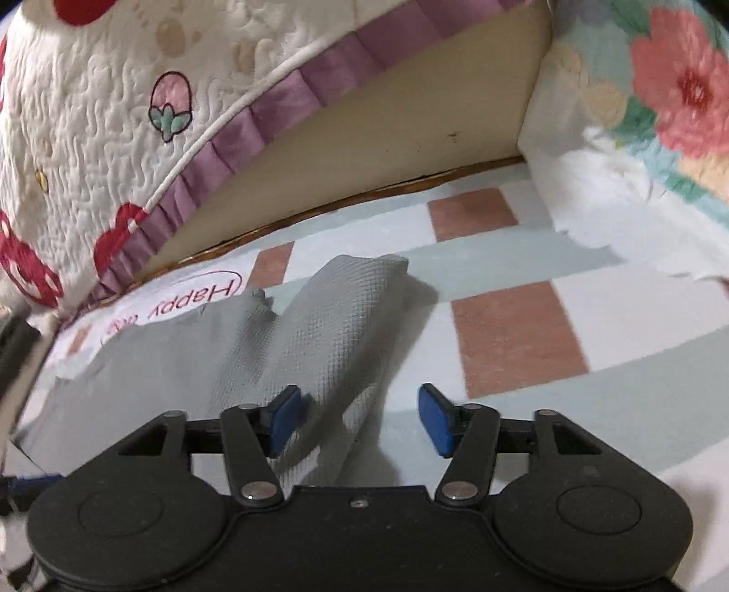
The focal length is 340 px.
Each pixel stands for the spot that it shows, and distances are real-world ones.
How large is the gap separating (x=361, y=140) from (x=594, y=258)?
0.229 m

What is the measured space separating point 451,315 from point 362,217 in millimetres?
157

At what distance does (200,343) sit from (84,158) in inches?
12.42

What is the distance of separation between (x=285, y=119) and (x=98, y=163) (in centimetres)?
26.3

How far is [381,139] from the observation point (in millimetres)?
294

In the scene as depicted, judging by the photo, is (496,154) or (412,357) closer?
(412,357)

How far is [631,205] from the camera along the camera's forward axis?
192 mm

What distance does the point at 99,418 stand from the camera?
0.259m

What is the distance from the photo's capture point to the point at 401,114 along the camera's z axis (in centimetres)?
27.3

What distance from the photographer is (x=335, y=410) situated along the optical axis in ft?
0.490

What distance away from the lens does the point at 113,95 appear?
0.243 meters

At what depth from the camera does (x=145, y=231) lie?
380 millimetres

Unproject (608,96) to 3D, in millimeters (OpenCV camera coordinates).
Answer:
(230, -203, 198)

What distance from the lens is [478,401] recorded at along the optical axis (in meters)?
0.160

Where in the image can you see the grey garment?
[319,328]

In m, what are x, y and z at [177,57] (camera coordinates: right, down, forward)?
(-0.175, -0.254, 0.225)

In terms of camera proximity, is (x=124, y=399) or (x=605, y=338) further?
(x=124, y=399)

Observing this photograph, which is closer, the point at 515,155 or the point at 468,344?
the point at 468,344
